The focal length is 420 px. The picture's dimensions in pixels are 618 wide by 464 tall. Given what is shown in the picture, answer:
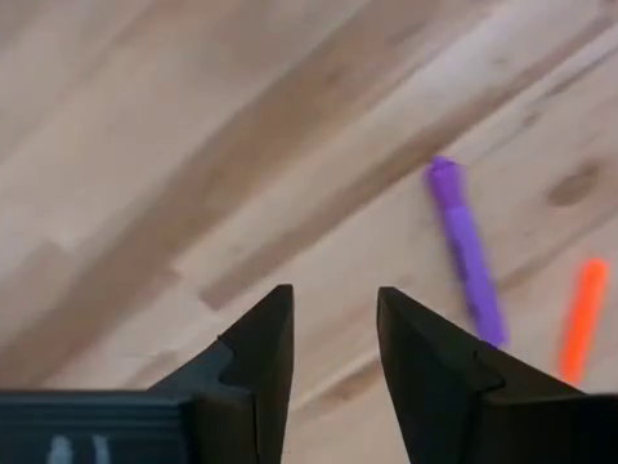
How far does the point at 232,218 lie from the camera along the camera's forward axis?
0.250 meters

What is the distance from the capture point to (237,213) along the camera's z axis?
0.816ft

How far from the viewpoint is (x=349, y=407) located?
0.284m

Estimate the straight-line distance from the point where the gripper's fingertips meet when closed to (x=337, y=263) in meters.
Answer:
0.148

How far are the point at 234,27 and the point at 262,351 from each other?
0.203m

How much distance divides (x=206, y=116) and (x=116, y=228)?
0.288 feet

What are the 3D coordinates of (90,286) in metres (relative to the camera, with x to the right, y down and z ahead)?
(-0.138, 0.035, 0.260)

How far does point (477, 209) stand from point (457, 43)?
0.094 m

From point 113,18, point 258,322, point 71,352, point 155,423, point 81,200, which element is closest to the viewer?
point 155,423

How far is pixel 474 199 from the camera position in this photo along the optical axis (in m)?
0.248

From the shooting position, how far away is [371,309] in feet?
0.872

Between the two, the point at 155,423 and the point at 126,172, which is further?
the point at 126,172

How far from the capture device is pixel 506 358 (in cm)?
6.9

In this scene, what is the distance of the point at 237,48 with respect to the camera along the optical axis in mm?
226

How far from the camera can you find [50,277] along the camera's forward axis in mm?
259

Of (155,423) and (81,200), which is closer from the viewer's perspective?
(155,423)

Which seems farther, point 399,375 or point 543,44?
point 543,44

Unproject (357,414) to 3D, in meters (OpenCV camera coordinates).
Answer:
(0.033, 0.126, 0.286)

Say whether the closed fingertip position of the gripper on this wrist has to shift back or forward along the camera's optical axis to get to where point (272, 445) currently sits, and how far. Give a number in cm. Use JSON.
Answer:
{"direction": "back", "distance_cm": 3.5}

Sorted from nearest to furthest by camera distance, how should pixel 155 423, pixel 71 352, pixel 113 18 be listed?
pixel 155 423
pixel 113 18
pixel 71 352

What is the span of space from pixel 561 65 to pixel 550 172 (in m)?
0.058

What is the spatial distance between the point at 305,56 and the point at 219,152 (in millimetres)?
72

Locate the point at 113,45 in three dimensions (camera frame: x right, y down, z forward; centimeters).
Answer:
(-10.6, -10.1, 22.5)

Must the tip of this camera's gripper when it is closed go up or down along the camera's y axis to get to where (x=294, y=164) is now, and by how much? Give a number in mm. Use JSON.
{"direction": "up", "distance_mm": 59}

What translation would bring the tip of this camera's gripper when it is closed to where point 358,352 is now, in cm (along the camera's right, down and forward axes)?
(2.4, 5.9, 16.4)

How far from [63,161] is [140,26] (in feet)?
0.292

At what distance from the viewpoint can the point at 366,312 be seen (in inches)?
10.47
